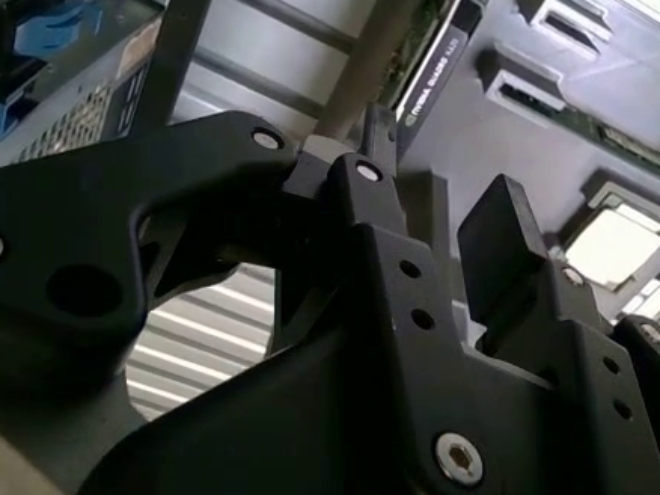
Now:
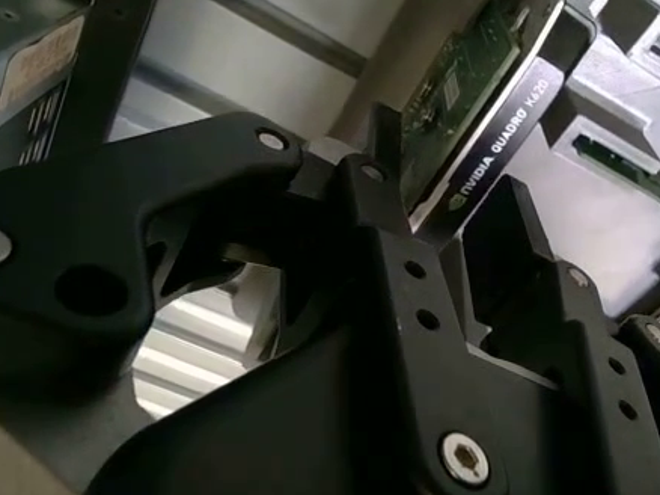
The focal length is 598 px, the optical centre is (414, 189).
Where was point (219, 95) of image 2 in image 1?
[252, 72]
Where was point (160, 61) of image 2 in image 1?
[211, 49]
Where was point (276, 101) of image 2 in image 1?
[292, 74]
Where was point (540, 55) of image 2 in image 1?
[452, 23]
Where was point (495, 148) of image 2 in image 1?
[430, 83]
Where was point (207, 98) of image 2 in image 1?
[243, 75]
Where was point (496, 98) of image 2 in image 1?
[427, 52]
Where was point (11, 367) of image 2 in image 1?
on the gripper
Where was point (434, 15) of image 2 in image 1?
[399, 6]
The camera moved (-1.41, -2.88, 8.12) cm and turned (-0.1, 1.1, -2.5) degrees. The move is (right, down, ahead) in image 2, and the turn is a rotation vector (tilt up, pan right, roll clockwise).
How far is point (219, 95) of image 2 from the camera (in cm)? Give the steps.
Match in image 1: (252, 72)
Lens distortion: small
Without the rotation = (252, 72) rotated by (0.1, -1.1, 2.5) degrees = (245, 63)
Shift in y = 63 − 95 = -32 px
Pixels from centre = 63 − 189 = -126 px
Depth = (focal length × move down − pixels from centre × move ahead) ÷ shift = (598 × (-2.88) − (-126) × 8.12) ÷ (-32) = (-1722.24 − (-1023.12)) ÷ (-32) = -699.12 ÷ (-32) = 21.8 cm
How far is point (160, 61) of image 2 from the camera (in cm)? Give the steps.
Match in image 1: (211, 49)
Lens distortion: small
Without the rotation = (211, 49) rotated by (0.1, -1.1, 2.5) degrees = (204, 38)
Shift in x = 204 − 160 = 44 px
Pixels from centre = 204 − 414 = -210 px
Depth = (focal length × move right − pixels from centre × move ahead) ÷ shift = (598 × (-1.41) − (-210) × 8.12) ÷ 44 = (-843.18 − (-1705.2)) ÷ 44 = 862.02 ÷ 44 = 19.6 cm
